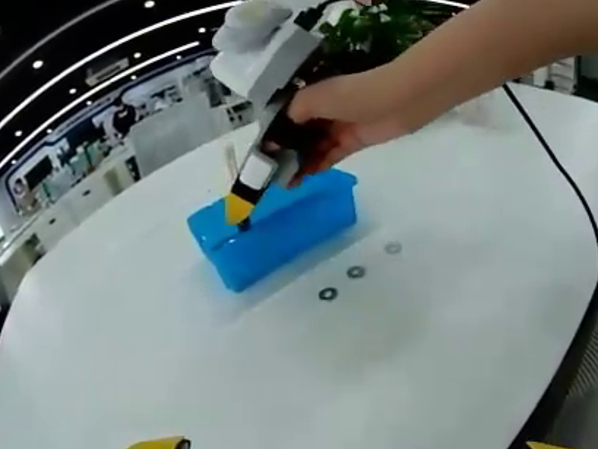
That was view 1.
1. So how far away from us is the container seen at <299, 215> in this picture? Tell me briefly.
About 0.30 m from the camera.
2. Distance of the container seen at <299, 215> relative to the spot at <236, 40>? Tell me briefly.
Estimated: 0.17 m.
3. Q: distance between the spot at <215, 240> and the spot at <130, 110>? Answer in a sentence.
That's roughly 4.89 m.
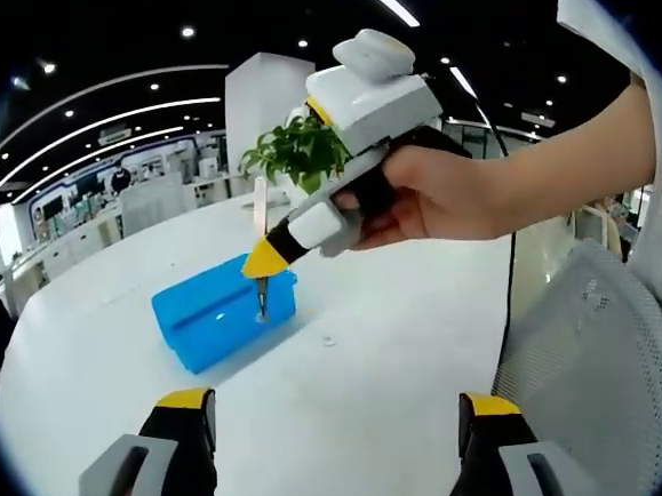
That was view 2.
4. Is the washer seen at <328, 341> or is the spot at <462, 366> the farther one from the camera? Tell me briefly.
Farther: the washer seen at <328, 341>
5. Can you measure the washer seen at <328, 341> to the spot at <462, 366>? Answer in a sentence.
It's about 0.15 m.
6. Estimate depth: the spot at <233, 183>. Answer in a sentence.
It's about 3.16 m away.
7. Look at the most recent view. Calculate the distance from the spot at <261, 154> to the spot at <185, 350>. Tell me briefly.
About 0.63 m, straight-line.
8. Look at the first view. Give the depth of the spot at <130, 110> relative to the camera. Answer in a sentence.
The camera is 4.08 m from the spot at <130, 110>.
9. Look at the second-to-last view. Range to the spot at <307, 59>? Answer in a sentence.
It's 0.19 m away.
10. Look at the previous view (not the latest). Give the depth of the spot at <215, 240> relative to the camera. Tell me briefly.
0.37 m or so.
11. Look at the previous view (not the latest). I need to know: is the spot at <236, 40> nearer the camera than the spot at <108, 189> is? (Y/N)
Y.
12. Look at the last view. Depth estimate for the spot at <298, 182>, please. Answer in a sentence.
The spot at <298, 182> sits about 0.68 m away.
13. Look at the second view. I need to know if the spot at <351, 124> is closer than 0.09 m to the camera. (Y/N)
N.
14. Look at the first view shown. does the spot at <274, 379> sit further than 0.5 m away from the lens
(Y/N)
N.
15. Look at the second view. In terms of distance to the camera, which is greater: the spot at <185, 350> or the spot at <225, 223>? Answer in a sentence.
The spot at <225, 223> is the more distant one.
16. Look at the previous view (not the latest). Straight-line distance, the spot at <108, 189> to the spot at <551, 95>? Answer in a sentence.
It comes to 2.83 m.
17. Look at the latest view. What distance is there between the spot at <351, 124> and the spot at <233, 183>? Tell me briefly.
About 3.46 m apart.
